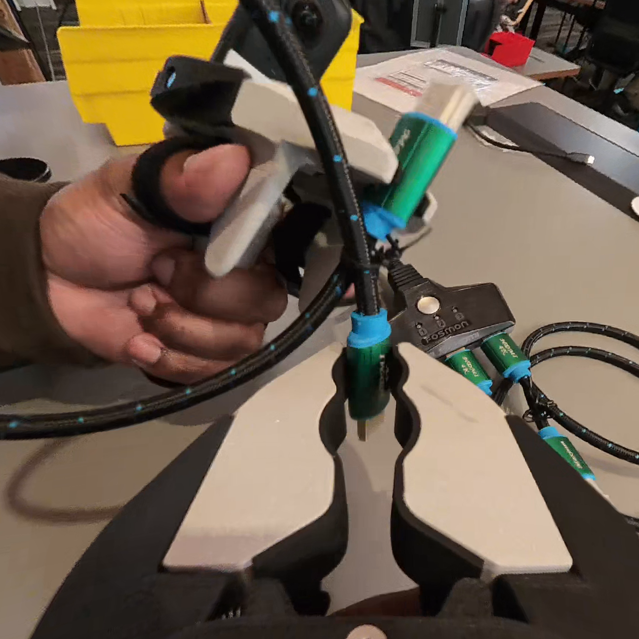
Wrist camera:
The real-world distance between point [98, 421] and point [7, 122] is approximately 56.8 centimetres.
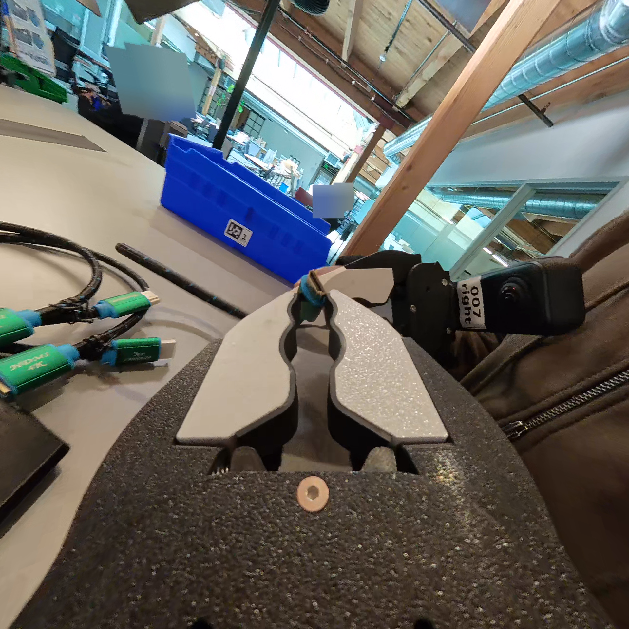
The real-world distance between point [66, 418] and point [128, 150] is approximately 63.8 centimetres.
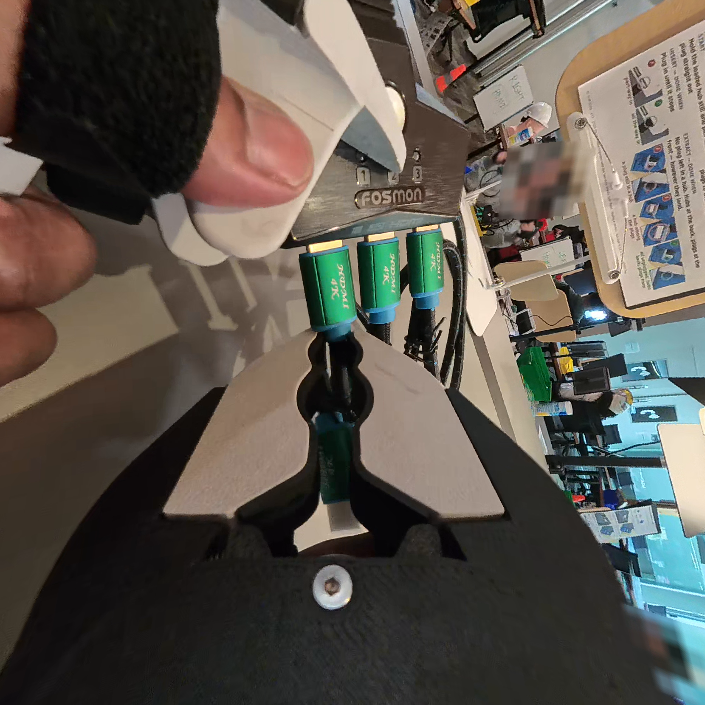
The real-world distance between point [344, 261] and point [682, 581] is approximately 749.4 centimetres.
